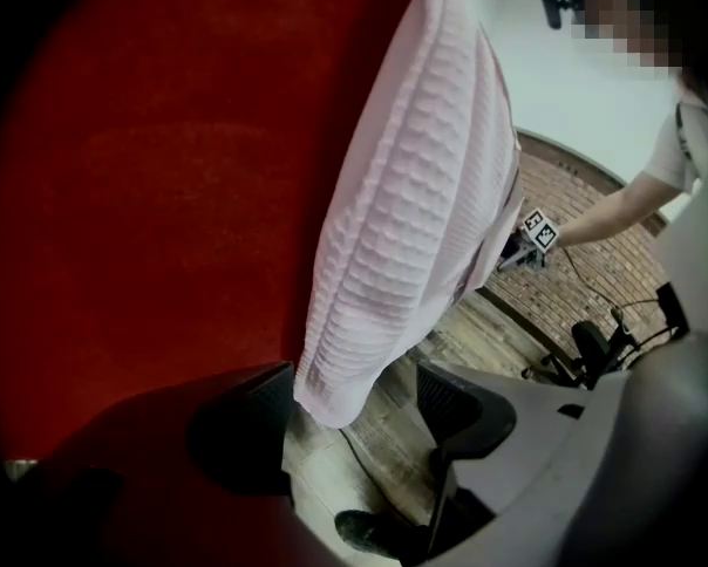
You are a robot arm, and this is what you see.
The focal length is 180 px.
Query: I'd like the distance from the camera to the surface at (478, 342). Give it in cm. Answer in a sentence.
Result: The depth of the surface at (478, 342) is 94.3 centimetres.
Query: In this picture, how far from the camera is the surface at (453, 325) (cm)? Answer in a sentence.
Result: The distance from the camera to the surface at (453, 325) is 101.1 centimetres.
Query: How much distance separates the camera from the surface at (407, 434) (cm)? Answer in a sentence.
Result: Along the camera's viewing axis, the surface at (407, 434) is 55.3 centimetres out.
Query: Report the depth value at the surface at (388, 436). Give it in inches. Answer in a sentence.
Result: From where the picture was taken, the surface at (388, 436) is about 21.5 inches away.
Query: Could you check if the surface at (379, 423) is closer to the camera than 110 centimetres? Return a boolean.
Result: True
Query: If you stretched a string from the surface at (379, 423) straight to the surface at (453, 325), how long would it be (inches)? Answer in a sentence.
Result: The actual distance between the surface at (379, 423) and the surface at (453, 325) is close to 28.8 inches.
